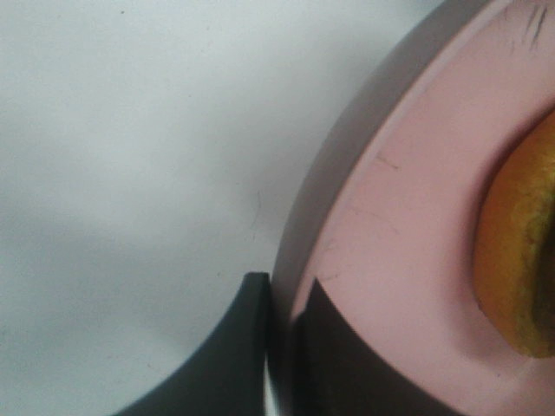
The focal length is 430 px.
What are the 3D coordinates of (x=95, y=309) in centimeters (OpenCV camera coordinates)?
(-8.6, 5.6, 20.6)

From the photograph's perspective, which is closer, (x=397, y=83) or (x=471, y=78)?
(x=397, y=83)

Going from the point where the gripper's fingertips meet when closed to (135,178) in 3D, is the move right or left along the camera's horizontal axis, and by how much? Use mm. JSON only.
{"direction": "left", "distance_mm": 64}

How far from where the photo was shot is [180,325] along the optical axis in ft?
0.764

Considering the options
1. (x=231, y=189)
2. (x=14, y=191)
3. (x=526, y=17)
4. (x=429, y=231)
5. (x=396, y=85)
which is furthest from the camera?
(x=231, y=189)

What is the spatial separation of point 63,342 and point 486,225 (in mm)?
188

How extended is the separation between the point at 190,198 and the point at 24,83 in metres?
0.083

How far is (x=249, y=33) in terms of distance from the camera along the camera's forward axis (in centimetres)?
19.8

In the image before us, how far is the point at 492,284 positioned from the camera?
13.7 centimetres

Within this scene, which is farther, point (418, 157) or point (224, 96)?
point (224, 96)

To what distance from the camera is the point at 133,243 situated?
0.204 m

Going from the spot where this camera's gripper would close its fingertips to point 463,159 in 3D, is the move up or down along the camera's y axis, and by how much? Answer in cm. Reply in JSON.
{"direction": "up", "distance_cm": 4.0}

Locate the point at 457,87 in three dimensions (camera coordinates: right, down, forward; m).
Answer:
(0.045, -0.026, 0.109)

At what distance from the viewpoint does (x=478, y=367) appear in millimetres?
153

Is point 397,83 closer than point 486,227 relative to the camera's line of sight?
Yes

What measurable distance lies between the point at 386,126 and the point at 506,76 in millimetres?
59

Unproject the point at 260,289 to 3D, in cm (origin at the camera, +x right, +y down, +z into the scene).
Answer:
(-0.4, 2.3, 10.3)

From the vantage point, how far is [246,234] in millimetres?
234

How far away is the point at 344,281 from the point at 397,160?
1.39 inches

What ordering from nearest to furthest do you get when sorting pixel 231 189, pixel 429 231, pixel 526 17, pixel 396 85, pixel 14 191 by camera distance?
pixel 396 85 → pixel 526 17 → pixel 429 231 → pixel 14 191 → pixel 231 189

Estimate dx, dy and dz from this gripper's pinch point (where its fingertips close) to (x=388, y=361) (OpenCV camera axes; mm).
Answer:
(34, 22, 15)

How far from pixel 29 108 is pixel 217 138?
0.253 feet

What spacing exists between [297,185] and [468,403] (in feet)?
0.420

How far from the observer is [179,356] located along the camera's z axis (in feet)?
0.785

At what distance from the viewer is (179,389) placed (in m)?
0.066

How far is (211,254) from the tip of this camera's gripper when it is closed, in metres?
0.112

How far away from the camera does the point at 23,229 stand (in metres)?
0.180
